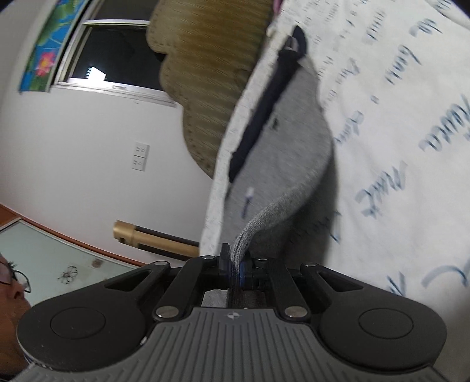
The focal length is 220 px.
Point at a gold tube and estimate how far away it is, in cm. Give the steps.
Pixel: (152, 238)
Endpoints: (152, 252), (158, 231)
Apparent size = √((158 - 152)² + (252 - 231)²) = 22 px
Physical size ≈ 12.4 cm
Distance from the camera = focal length × physical size / apparent size = 220 × 12.4 / 22 = 124.0 cm
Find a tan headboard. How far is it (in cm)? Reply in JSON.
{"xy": [206, 73], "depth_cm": 115.5}
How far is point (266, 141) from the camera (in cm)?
38.7
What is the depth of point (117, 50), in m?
1.133
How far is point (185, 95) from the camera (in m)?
1.181
